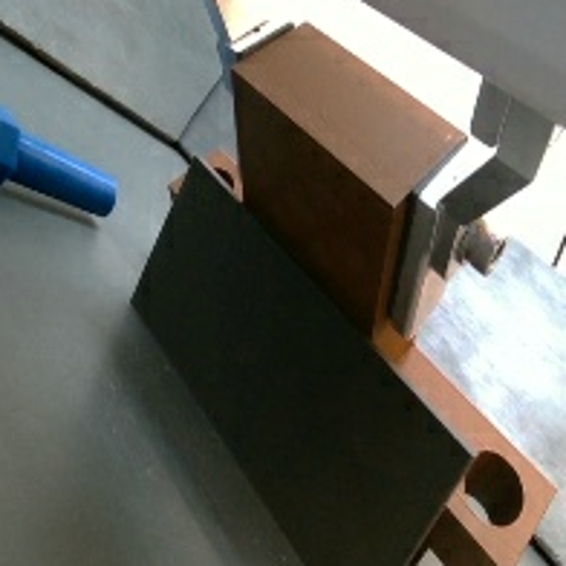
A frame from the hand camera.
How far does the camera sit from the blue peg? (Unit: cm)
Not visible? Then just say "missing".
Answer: Approximately 17.1 centimeters.
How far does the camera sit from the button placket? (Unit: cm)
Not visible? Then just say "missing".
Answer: missing
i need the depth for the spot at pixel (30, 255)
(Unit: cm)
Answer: Approximately 15.2 centimeters.
